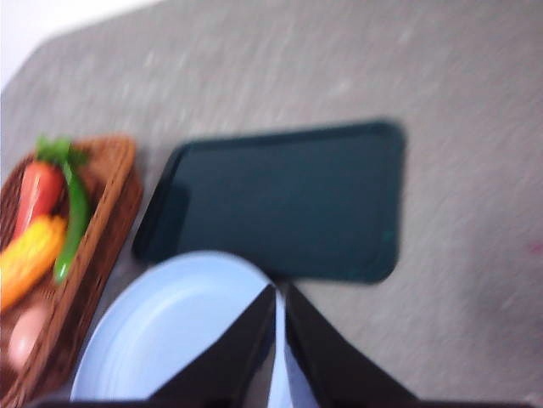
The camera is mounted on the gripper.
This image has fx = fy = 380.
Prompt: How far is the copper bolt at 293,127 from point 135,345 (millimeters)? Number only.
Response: Not in view.

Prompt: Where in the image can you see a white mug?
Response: White mug not found.

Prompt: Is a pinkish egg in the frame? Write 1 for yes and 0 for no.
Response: 1

